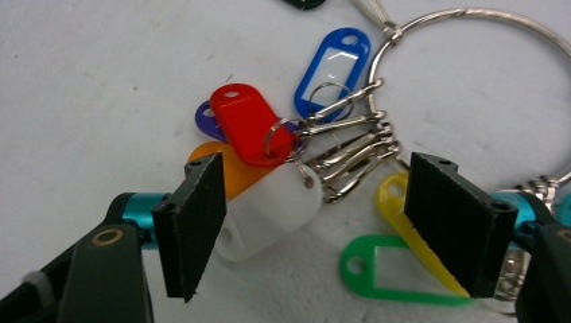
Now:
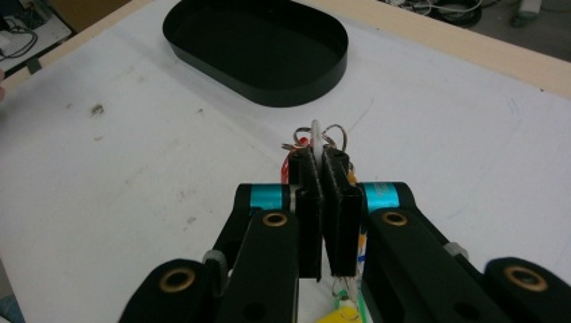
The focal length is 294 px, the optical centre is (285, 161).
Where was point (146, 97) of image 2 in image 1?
out of view
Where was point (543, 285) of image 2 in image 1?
on the gripper
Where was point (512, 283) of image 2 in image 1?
on the gripper
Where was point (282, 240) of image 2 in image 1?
on the gripper
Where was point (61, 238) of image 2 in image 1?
out of view
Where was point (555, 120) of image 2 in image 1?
out of view
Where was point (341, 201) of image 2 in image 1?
on the gripper
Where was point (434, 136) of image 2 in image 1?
out of view
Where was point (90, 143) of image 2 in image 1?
out of view
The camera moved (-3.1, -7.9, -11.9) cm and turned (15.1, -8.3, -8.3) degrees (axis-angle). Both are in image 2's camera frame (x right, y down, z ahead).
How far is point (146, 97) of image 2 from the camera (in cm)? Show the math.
Same point in image 1: out of view, so can't triangulate
Depth by eye ≈ 39.9 cm
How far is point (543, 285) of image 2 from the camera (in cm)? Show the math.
Same point in image 1: it moves with the camera, so can't triangulate
Depth by eye ≈ 5.1 cm
